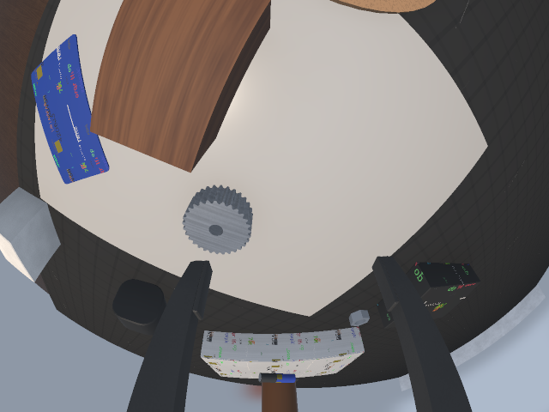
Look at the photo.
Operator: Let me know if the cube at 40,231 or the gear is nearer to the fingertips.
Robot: The gear
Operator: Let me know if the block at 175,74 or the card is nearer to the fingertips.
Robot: The block
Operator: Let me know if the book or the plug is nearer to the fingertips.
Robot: The plug
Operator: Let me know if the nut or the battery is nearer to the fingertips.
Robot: The nut
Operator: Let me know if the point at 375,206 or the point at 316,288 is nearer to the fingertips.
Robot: The point at 375,206
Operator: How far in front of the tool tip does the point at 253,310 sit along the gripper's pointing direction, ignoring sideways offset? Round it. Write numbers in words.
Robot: Three centimetres
